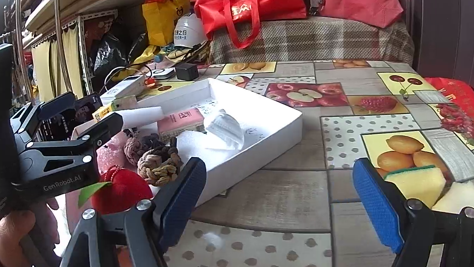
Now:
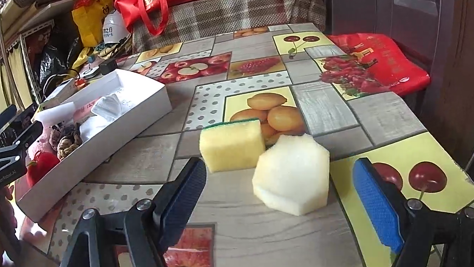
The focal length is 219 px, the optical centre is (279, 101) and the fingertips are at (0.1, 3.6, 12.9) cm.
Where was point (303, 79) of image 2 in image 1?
[428, 124]
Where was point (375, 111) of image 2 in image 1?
out of view
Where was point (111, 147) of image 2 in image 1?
[236, 179]
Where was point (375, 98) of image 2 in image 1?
out of view
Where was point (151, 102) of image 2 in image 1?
[288, 131]
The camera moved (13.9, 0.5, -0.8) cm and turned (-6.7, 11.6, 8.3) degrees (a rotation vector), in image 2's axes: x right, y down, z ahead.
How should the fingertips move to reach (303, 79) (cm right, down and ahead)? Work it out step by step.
Match in image 1: (428, 124)
Lens distortion: too large to triangulate
Depth by eye ≈ 34.1 cm
Right of the camera = (x - centre x) * depth / focal length = (303 - 279) * 34.1 / 219 = 3.7 cm
Down from the camera = (y - centre y) * depth / focal length = (79 - 101) * 34.1 / 219 = -3.4 cm
Offset = (right, down, depth) - fingertips = (3.7, -3.4, 34.1) - (0.1, 3.6, 12.9) = (3.6, -7.0, 21.2) cm
Between the fingers? no
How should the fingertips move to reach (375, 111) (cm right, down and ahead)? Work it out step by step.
Match in image 1: out of view, so can't triangulate
Depth by eye ≈ 24.6 cm
Right of the camera ≈ 11.6 cm
Down from the camera ≈ 1.2 cm
Offset = (right, down, depth) - fingertips = (11.6, 1.2, 24.6) - (0.1, 3.6, 12.9) = (11.5, -2.4, 11.7) cm
Between the fingers? no
